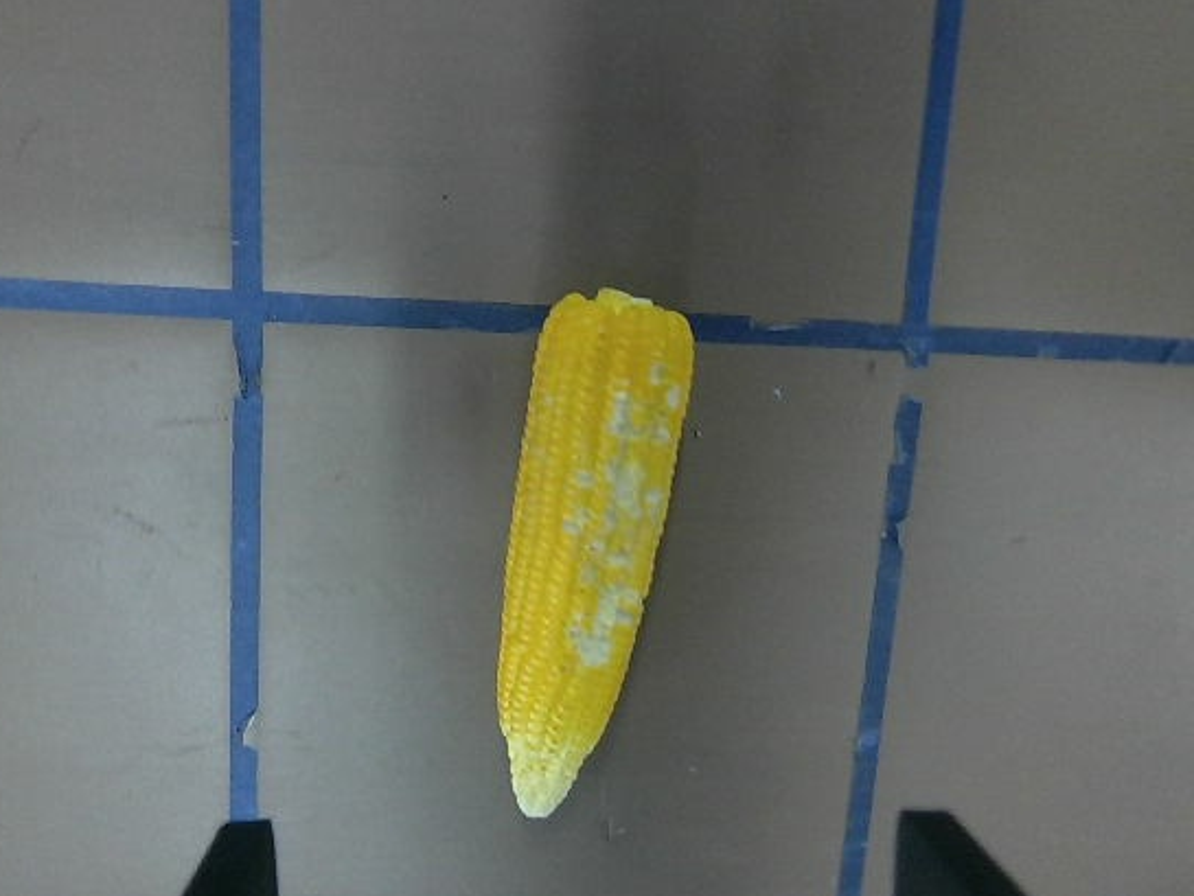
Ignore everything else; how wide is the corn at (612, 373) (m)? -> My estimate is 0.049 m.
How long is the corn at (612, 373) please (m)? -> Best guess, 0.185 m.
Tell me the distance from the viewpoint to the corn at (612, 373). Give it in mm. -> That's 319 mm.
